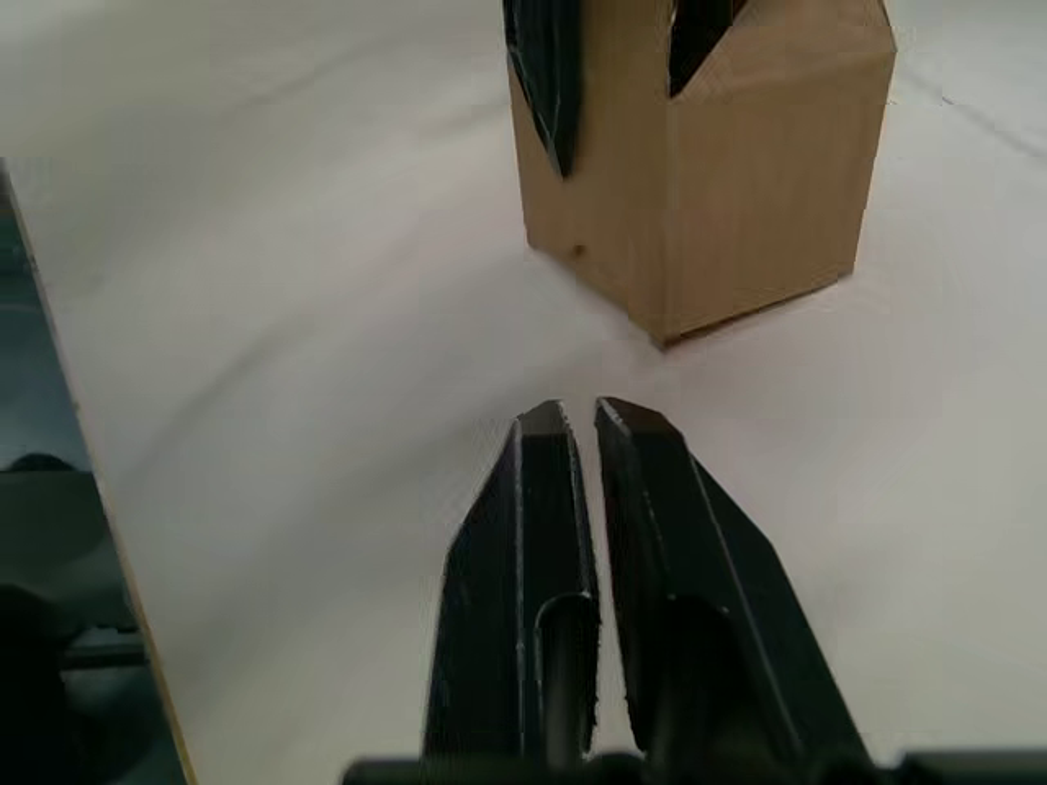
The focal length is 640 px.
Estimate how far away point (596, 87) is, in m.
0.17
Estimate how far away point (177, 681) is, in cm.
16.3
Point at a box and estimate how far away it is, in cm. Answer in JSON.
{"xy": [736, 182], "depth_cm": 17.5}
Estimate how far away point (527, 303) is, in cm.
22.0
